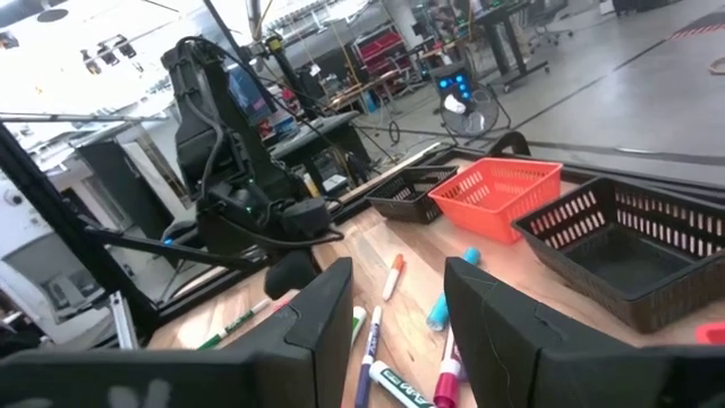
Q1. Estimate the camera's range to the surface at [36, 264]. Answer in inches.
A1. 108.4

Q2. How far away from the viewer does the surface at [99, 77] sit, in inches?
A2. 135.8

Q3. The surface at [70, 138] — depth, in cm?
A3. 344.3

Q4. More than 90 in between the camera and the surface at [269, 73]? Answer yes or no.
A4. no

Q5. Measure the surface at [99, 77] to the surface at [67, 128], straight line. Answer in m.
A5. 0.565

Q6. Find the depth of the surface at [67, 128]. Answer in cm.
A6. 342.3

